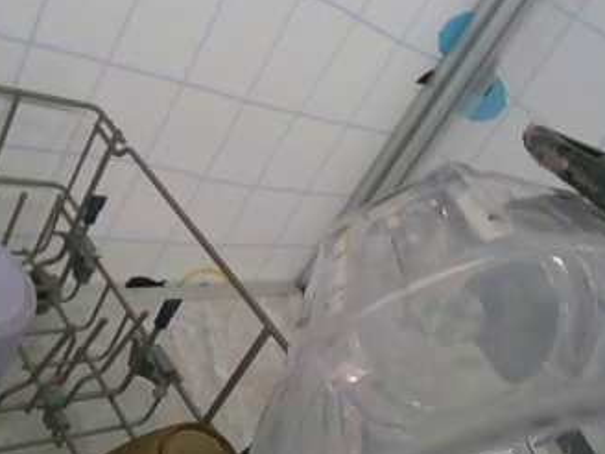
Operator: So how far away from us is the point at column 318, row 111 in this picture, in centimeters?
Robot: ~69.2 centimeters.
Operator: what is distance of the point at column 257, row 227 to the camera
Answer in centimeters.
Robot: ~74.9 centimeters.
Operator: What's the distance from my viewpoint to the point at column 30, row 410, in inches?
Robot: ~16.4 inches.
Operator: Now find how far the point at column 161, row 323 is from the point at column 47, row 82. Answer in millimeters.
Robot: ~190 millimeters.
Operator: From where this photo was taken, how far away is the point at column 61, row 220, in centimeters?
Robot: ~56.1 centimeters.
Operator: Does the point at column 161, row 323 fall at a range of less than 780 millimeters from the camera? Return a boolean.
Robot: True
